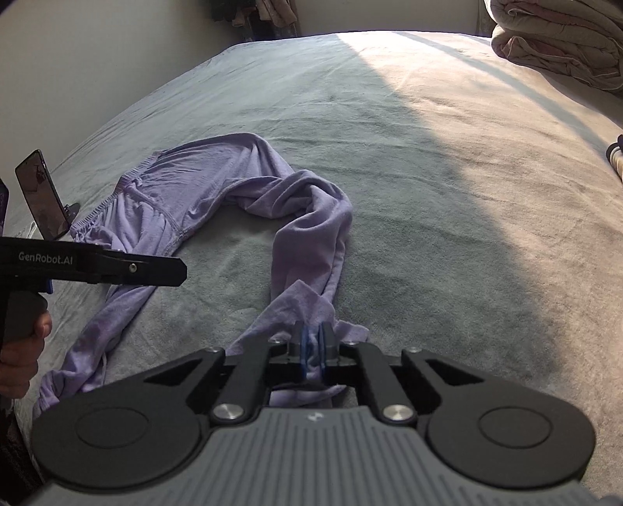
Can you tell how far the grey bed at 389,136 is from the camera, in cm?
31.4 cm
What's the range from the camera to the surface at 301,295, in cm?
15.6 cm
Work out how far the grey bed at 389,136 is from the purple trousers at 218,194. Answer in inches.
8.1 in
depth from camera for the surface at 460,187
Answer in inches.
9.2 in
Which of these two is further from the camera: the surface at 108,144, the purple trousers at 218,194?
the surface at 108,144
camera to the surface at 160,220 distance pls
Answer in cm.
28.7 cm
